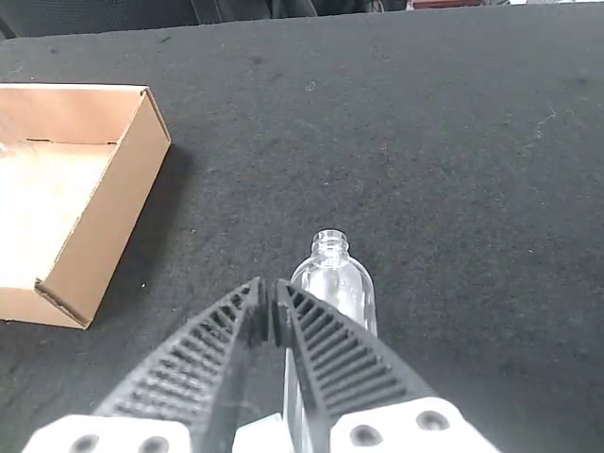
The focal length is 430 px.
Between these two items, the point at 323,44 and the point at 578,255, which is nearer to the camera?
the point at 578,255

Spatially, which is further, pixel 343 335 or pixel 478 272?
pixel 478 272

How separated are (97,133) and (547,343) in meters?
0.317

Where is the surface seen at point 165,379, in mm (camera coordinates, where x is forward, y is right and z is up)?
(93, -29, -34)

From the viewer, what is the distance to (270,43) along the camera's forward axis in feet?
1.245

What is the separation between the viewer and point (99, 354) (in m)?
0.237

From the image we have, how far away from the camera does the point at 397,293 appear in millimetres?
234

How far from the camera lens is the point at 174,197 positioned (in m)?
0.295

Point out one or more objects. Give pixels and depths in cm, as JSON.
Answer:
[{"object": "uncapped bottle", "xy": [331, 273], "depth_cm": 20.8}]

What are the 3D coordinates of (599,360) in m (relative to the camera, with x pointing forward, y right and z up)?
(0.200, 0.142, -0.065)

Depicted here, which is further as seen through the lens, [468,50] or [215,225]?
[468,50]

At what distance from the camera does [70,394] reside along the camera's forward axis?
226mm

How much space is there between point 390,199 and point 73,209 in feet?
0.699

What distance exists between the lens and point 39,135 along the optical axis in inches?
13.03

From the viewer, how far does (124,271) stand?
26.6 centimetres

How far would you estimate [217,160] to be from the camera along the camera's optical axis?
0.309m

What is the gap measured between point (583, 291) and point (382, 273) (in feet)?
0.332

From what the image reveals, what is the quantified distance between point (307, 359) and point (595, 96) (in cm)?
30.6
